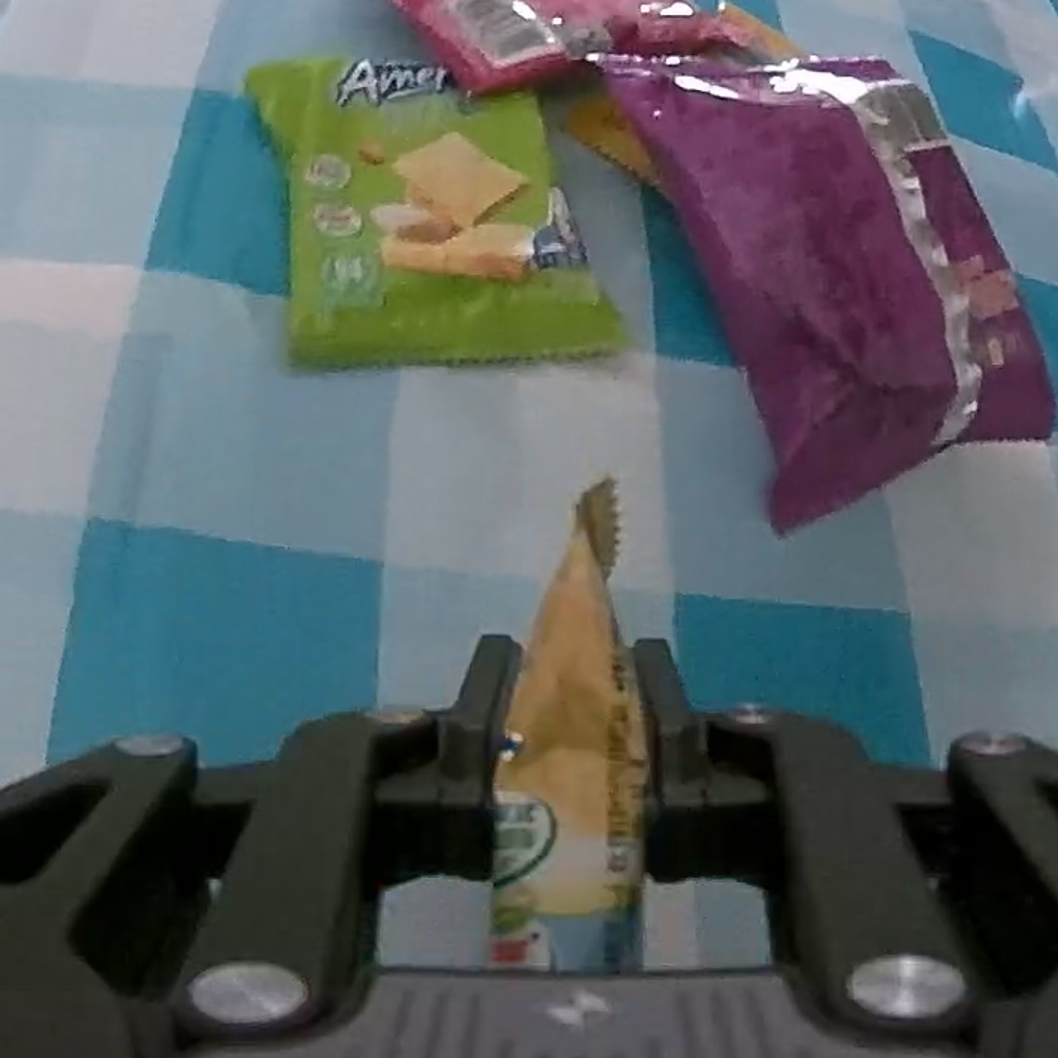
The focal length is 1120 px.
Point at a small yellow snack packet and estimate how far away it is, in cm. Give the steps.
Position in the image: (569, 782)
Endpoints: (505, 721), (645, 727)
Size in pixels = sqrt((645 - 505)^2 + (727 - 721)^2) = 140 px
Actual size: about 1.5 cm
Depth = focal length * actual size / size in pixels = 1120 * 1.5 / 140 = 12.0 cm
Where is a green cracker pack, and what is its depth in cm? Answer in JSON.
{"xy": [435, 240], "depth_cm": 22.6}
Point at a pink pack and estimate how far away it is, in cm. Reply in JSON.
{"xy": [510, 11], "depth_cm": 26.3}
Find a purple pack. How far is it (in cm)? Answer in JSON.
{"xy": [860, 281], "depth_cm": 23.1}
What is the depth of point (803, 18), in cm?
34.7
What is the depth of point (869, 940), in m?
0.06
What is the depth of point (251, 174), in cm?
23.5
